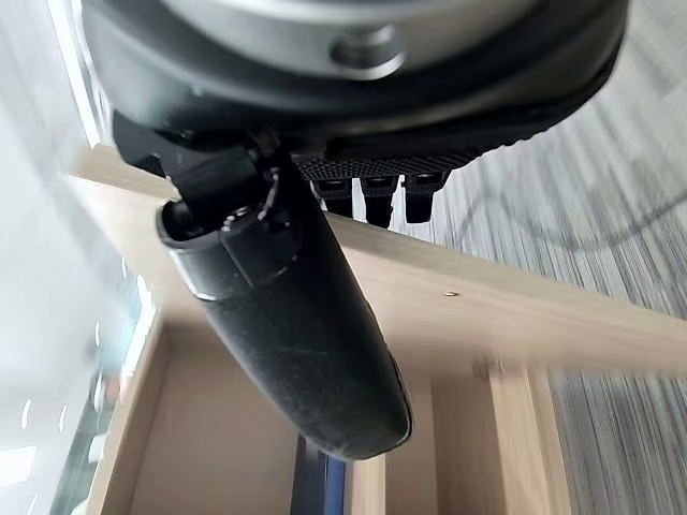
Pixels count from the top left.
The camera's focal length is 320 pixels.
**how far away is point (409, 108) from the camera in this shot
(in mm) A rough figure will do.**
61mm

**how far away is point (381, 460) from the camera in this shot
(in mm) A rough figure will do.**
326mm

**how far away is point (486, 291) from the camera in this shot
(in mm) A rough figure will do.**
134mm

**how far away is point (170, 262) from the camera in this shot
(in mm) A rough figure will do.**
154mm

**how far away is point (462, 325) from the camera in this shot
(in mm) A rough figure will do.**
184mm

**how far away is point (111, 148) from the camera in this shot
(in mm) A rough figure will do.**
107mm

